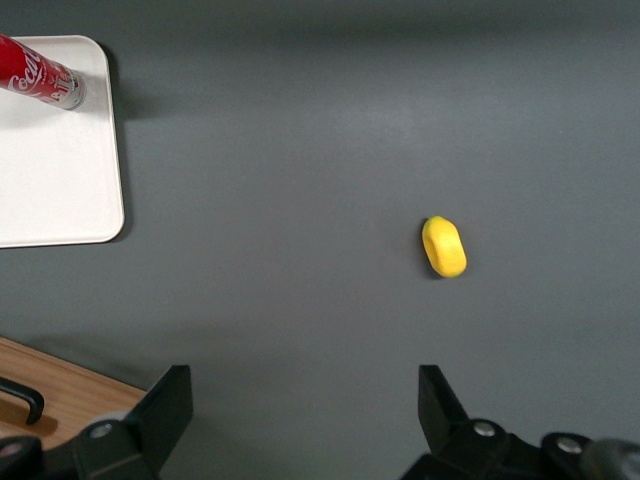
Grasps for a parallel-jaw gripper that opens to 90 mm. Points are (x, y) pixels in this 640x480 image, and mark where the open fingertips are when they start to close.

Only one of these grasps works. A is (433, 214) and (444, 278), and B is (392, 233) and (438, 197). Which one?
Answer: A

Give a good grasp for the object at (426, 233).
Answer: [[412, 258], [468, 232]]

